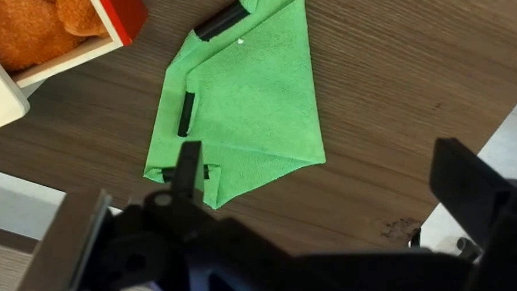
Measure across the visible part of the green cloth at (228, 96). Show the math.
Actual size ≈ 15.8 cm
Opposite edges: (159, 105), (313, 85)
Apparent size = √((313 - 159)² + (105 - 85)²) = 155 px
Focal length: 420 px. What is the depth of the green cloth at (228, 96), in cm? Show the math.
Depth = focal length · actual size / apparent size = 420 · 15.8 / 155 = 42.8 cm
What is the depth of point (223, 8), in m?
0.382
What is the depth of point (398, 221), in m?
0.496
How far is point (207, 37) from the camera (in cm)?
39.1
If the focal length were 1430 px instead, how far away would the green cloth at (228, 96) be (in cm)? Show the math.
Depth = focal length · actual size / apparent size = 1430 · 15.8 / 155 = 145.8 cm
